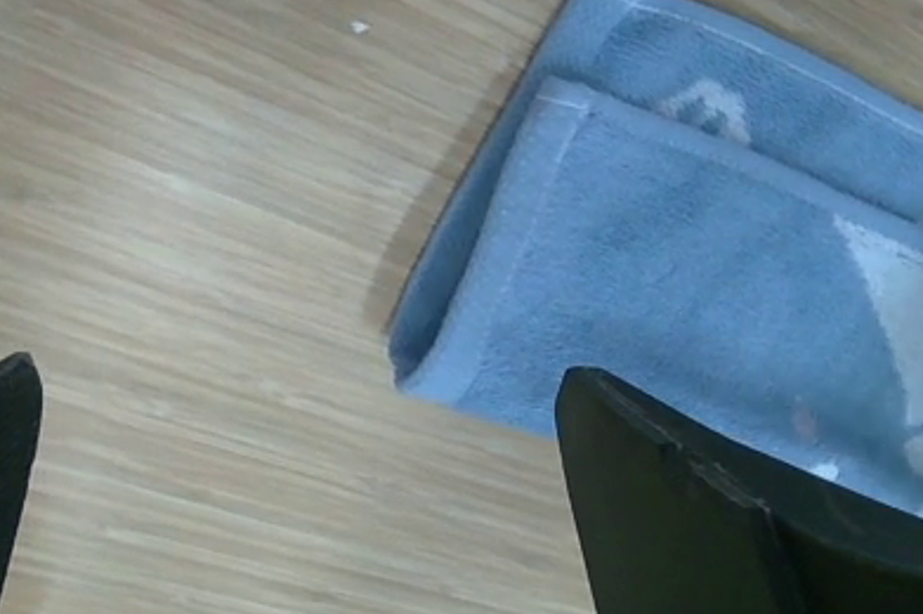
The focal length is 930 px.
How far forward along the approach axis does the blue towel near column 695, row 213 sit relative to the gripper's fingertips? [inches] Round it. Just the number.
4

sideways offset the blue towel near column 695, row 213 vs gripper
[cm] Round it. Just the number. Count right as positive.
11

